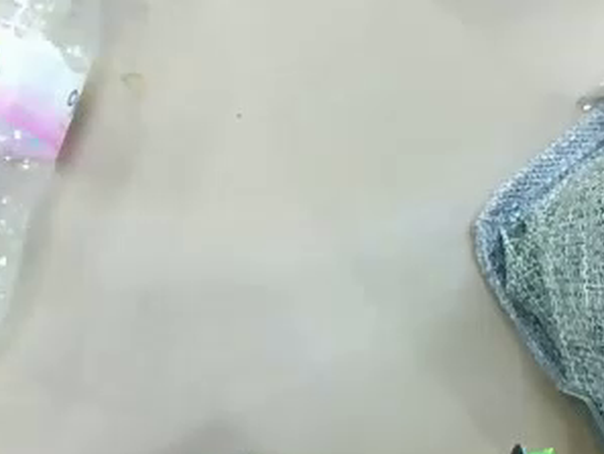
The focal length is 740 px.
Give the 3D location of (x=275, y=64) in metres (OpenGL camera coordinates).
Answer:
(-0.009, 0.060, -0.267)

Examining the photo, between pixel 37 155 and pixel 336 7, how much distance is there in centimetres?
12.1

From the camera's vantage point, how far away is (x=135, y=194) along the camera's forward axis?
0.264 m

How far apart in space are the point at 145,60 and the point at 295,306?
110 mm

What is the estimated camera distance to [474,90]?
0.844ft

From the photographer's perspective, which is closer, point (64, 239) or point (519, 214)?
point (519, 214)

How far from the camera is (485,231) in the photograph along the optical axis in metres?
0.242

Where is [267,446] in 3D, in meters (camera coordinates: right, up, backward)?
(-0.011, -0.075, -0.243)

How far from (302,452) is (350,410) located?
22 mm

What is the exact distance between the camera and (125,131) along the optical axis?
10.58 inches

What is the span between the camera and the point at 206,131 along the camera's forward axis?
265 mm

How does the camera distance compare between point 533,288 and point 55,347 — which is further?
point 55,347

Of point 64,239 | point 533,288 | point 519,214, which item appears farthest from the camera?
point 64,239

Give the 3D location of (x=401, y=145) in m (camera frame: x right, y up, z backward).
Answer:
(0.035, 0.029, -0.256)

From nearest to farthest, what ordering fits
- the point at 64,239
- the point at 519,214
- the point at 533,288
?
the point at 533,288 → the point at 519,214 → the point at 64,239

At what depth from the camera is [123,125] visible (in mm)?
269

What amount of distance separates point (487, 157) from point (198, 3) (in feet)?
0.403

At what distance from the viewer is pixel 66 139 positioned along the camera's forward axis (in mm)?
271

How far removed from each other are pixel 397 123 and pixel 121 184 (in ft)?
0.335

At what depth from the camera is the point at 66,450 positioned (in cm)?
25.0

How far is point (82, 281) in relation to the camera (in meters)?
0.260

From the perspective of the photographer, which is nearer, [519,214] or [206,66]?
[519,214]

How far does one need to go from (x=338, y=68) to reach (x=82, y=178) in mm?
103
